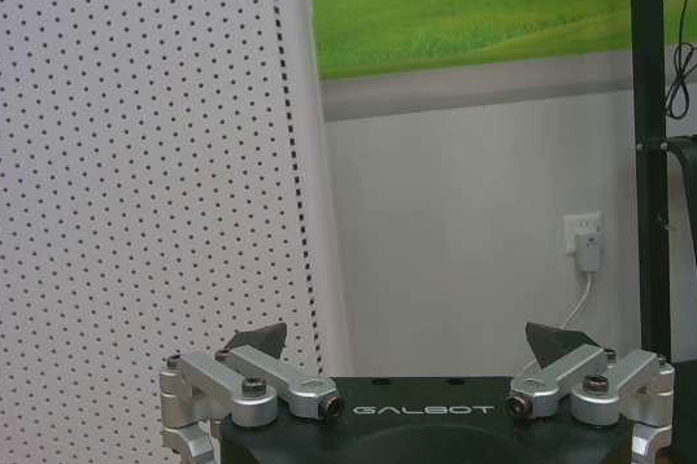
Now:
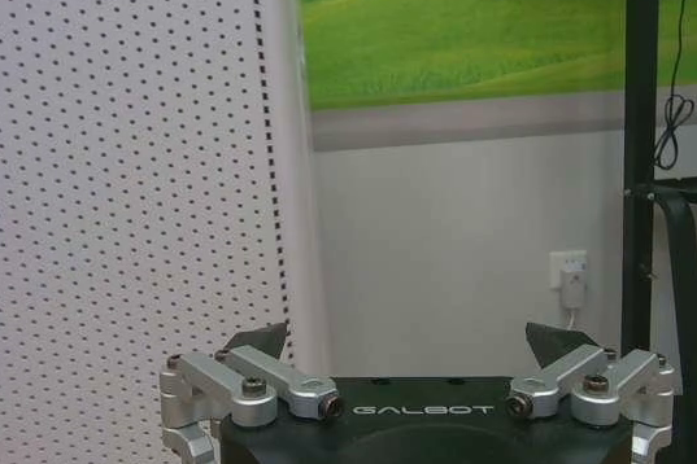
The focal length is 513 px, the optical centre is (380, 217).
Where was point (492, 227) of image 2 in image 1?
[504, 192]
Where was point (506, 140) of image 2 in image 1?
[515, 104]
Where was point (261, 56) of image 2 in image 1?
out of view
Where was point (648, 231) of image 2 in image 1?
[662, 185]
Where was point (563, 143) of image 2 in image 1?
[572, 105]
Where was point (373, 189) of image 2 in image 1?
[383, 158]
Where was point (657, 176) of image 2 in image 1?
[669, 130]
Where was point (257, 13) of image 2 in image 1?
out of view
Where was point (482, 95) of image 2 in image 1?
[489, 59]
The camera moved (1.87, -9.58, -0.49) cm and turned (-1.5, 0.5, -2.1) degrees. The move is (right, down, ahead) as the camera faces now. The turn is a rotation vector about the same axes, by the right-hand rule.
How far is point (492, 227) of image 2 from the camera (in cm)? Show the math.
Match in image 1: (504, 192)
Lens distortion: small
Without the rotation = (504, 192) rotated by (1.5, -0.5, 2.1) degrees = (501, 183)
Disparity in y = 183 − 227 = -44 px
Pixels from centre = 183 − 217 = -34 px
Depth = (focal length × move down − pixels from centre × move ahead) ÷ disparity = (513 × (-9.58) − (-34) × (-0.49)) ÷ (-44) = (-4914.54 − 16.66) ÷ (-44) = -4931.2 ÷ (-44) = 112.1 cm
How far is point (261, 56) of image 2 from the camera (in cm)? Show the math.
Match in image 1: out of view, so can't triangulate
Depth by eye ≈ 54.0 cm
